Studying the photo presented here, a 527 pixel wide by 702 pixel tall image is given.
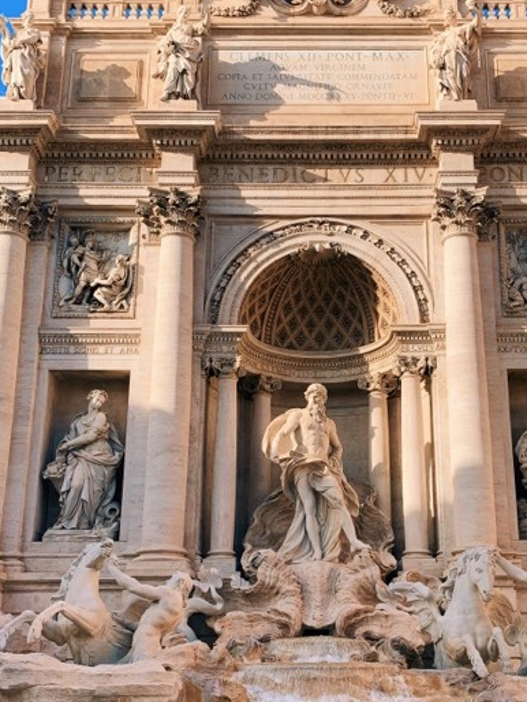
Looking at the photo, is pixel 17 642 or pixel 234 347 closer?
pixel 17 642

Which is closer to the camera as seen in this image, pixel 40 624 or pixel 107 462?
pixel 40 624

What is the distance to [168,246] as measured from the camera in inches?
808

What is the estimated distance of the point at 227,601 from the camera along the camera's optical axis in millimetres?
17764

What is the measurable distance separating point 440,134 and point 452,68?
5.85 ft

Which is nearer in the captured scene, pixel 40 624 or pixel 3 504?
pixel 40 624

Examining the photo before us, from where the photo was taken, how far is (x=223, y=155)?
21.7 meters

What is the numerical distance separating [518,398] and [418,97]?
7281 mm

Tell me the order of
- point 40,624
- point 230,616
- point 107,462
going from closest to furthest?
point 40,624 → point 230,616 → point 107,462

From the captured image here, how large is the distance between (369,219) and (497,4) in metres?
6.58

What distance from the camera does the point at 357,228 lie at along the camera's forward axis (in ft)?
69.4

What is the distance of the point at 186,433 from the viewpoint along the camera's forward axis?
63.4ft

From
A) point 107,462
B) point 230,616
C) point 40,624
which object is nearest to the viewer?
point 40,624

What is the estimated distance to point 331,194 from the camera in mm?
21366

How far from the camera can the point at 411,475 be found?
63.9 feet

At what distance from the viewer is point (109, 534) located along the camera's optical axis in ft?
63.1

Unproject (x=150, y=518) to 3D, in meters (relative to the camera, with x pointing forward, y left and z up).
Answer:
(18.66, 2.19, -3.27)

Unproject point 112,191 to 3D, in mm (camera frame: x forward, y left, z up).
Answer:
(21640, 3330, 3512)

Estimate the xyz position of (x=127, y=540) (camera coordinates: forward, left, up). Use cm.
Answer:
(1902, 270, -377)

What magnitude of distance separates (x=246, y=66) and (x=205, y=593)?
12.3m

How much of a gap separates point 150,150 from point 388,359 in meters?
7.00

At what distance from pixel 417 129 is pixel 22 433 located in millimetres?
10586

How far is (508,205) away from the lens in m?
21.2
